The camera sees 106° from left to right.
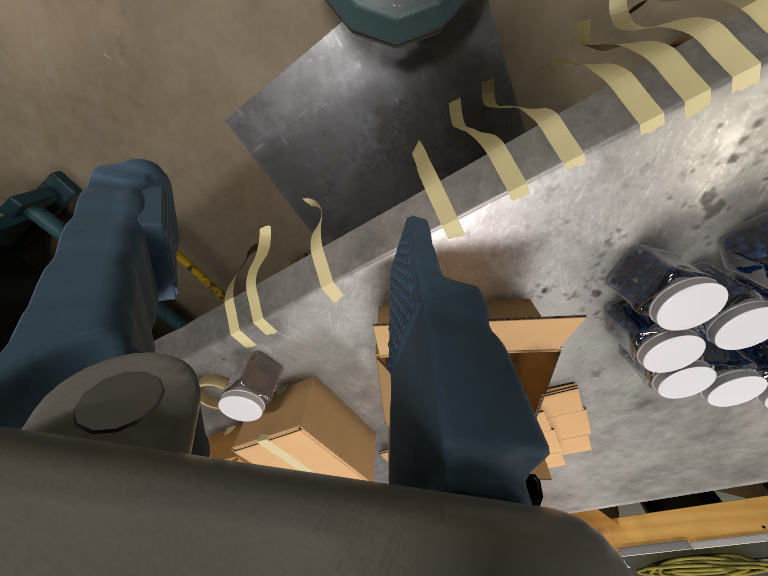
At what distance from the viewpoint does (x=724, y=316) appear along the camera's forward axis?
14.62 inches

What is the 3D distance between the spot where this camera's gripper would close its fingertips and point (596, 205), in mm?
381

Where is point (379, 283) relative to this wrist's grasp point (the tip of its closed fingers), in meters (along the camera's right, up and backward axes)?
(-0.014, -0.014, -0.325)

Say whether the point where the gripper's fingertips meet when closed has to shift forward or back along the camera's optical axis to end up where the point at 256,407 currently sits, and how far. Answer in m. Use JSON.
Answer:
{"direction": "forward", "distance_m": 0.356}

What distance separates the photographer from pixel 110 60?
1.02 metres

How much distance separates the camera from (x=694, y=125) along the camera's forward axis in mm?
334

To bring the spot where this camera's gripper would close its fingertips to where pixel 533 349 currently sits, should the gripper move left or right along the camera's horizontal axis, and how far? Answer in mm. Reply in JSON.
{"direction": "right", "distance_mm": 191}

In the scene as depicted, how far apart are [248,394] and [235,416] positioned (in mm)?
64

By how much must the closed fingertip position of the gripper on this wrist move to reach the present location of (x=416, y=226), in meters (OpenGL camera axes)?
(0.007, 0.005, 0.020)

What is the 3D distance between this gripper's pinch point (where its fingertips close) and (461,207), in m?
0.29

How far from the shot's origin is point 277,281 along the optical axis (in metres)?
0.52

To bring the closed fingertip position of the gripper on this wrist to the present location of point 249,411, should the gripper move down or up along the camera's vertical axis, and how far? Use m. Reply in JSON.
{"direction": "down", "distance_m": 0.237}

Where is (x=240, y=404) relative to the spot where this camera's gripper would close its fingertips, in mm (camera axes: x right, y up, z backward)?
(-252, -221, -353)

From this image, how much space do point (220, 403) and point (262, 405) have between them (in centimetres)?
6.8

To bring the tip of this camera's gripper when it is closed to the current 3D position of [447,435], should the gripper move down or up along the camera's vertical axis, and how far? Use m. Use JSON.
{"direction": "down", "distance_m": 0.045}

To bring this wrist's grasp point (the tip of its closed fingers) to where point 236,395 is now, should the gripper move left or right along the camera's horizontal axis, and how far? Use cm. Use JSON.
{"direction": "left", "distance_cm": 25.3}

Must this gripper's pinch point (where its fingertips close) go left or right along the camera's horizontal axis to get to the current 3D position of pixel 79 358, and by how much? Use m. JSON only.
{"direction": "left", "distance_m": 0.056}

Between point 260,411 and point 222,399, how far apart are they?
65 millimetres

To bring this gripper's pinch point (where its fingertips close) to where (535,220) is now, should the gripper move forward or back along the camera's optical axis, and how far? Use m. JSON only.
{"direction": "forward", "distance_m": 0.259}

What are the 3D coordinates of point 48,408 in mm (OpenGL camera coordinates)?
(-47, -17, -41)
